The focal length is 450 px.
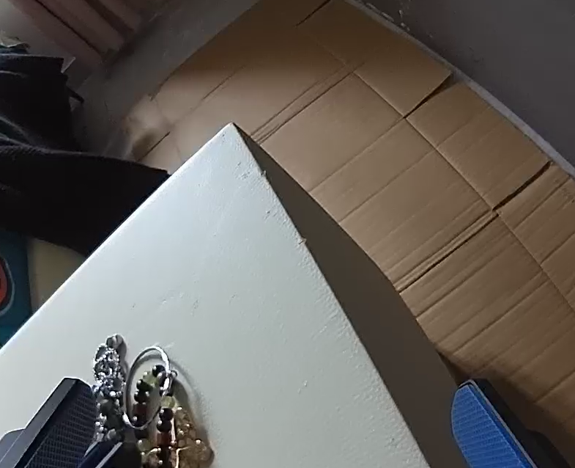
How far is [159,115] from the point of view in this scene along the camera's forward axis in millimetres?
1170

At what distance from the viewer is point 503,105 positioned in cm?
67.6

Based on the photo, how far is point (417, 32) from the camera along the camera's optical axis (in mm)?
798

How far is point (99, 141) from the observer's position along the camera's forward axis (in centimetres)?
128.9

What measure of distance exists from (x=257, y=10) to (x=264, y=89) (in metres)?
0.33

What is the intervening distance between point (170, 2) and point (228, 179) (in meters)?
1.44

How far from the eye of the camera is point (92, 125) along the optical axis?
1356 millimetres

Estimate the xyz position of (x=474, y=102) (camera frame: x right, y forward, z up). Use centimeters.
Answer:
(32.2, 71.1, 22.9)

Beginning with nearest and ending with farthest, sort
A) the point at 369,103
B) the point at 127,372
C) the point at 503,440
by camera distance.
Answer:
1. the point at 503,440
2. the point at 127,372
3. the point at 369,103

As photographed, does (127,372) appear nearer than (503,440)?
No

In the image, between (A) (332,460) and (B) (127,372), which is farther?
(B) (127,372)

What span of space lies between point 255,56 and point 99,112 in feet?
2.02

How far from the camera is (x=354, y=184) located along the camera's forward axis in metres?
0.77

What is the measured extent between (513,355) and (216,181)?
46.7 cm

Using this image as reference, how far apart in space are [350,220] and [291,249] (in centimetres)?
52.3

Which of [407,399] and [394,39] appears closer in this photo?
[407,399]

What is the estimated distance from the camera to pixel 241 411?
21.0cm

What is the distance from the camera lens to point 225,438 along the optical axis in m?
0.21

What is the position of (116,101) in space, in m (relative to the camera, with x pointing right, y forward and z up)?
(-0.545, 1.335, 0.430)

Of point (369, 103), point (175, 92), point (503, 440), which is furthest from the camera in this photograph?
point (175, 92)

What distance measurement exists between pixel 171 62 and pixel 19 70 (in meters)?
0.46

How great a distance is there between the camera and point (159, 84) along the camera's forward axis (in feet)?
4.06

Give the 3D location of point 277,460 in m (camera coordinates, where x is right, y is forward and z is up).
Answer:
(-0.004, 0.190, -0.104)
